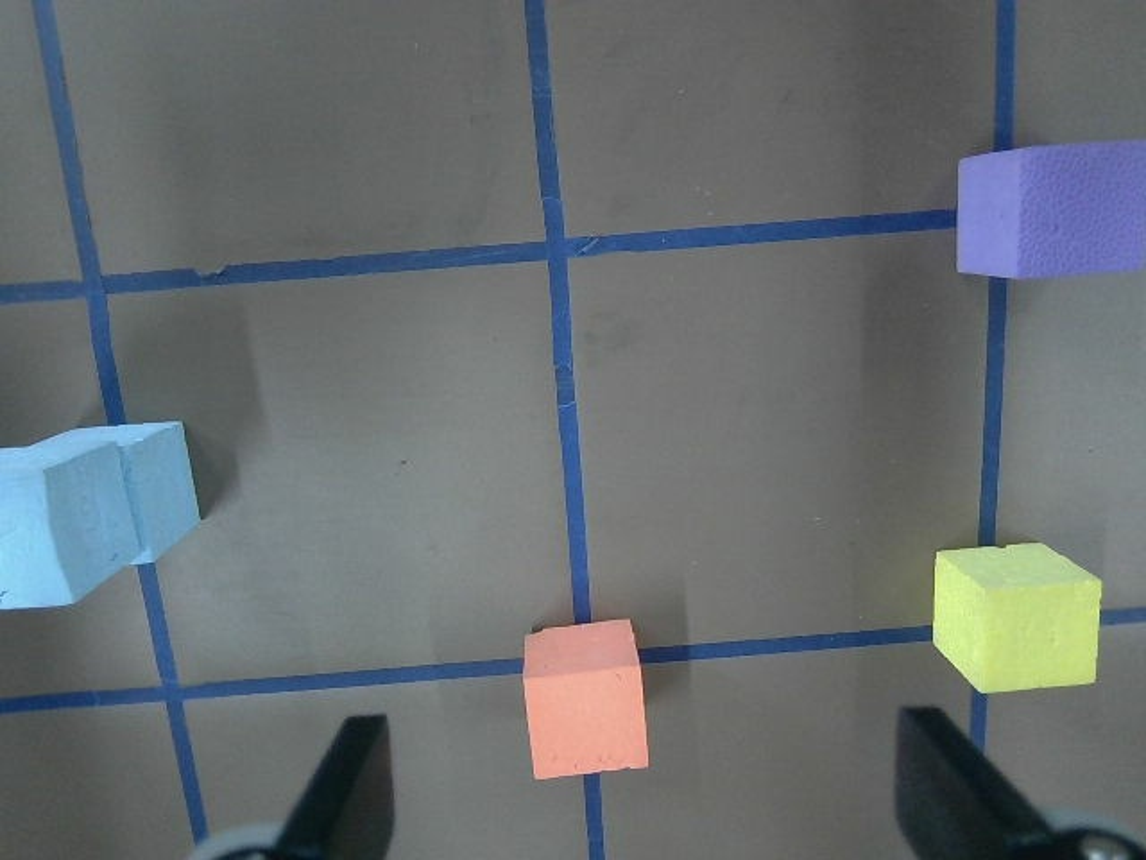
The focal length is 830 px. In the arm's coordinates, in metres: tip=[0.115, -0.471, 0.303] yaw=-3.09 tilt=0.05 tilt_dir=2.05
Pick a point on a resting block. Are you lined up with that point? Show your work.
Resting block: at (1044, 210)
Going straight down, the gripper lands at: (587, 446)
Gap right in the picture ~ 0.208 m
Gap up in the picture ~ 0.116 m
Picture right, in the arm's axes = (cos(yaw), sin(yaw)) = (cos(-3.09), sin(-3.09)) = (-0.999, -0.052)
Picture up, in the arm's axes = (-sin(yaw), cos(yaw)) = (0.052, -0.999)
Move = gap right * picture right + gap up * picture up = 0.208 * (-0.999, -0.052) + 0.116 * (0.052, -0.999) = (-0.202, -0.127) m
Target = tip + move = (0.115, -0.471) + (-0.202, -0.127) = (-0.087, -0.598) m
Distance to move = sqrt((-0.202)**2 + (-0.127)**2) = 0.239 m
Lined up (within 0.02 m)? 0.239 >= 0.02, so no
